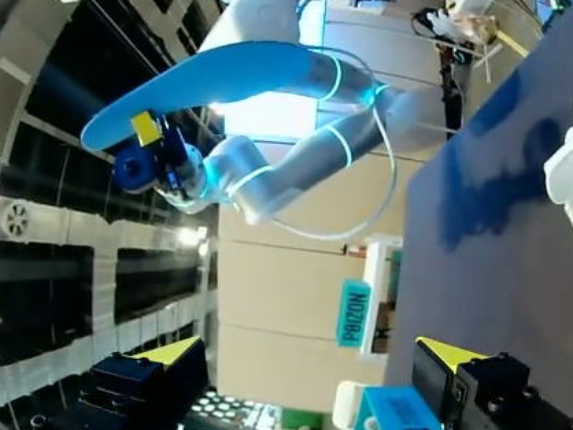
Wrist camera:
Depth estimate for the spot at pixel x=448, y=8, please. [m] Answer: approx. 1.579 metres
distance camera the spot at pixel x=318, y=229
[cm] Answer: approx. 223.4 centimetres
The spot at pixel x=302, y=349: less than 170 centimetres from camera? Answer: no
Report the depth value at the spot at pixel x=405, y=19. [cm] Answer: approx. 217.8 centimetres
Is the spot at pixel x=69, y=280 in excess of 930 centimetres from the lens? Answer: no
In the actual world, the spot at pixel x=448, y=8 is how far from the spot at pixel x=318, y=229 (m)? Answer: approx. 2.123 metres
